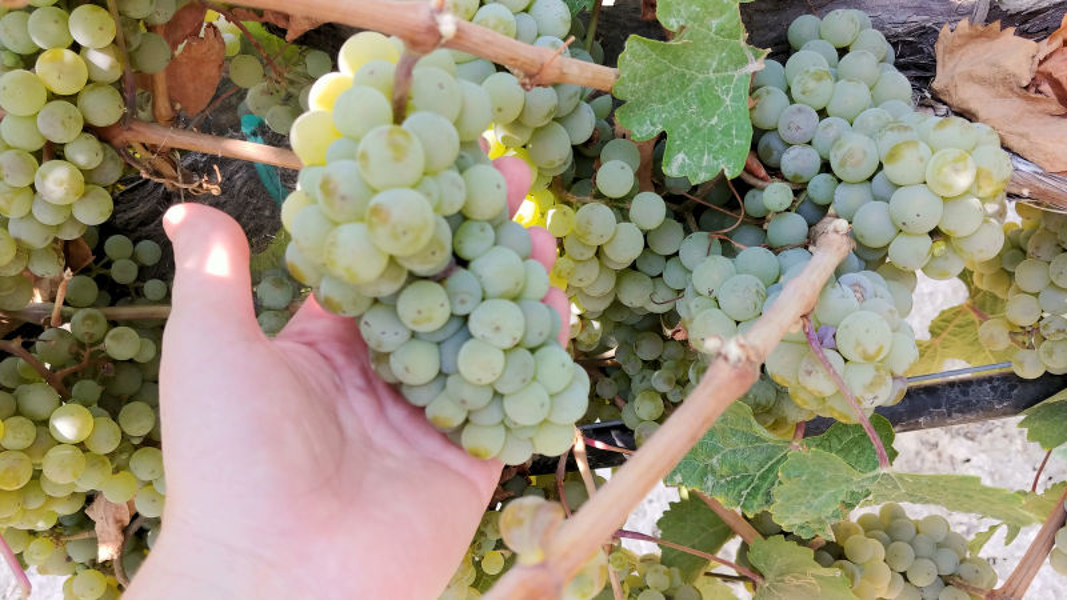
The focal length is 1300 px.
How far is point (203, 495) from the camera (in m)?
0.47
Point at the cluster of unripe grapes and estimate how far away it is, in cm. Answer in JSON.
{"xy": [876, 151], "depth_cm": 49.7}
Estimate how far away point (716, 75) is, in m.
0.50
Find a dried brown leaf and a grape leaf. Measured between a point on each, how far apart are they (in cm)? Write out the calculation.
Dried brown leaf: at (196, 71), depth ≈ 57.5 cm
Grape leaf: at (848, 487), depth ≈ 48.9 cm
Gap in the image plane ≈ 31.9 cm
Depth gap = 57.5 - 48.9 = 8.6 cm
Distance = √(gap in the image plane² + depth gap²) = √(31.9² + 8.6²) = 33.0 cm
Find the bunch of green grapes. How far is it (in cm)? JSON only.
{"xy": [430, 256], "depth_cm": 41.6}
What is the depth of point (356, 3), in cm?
39.0
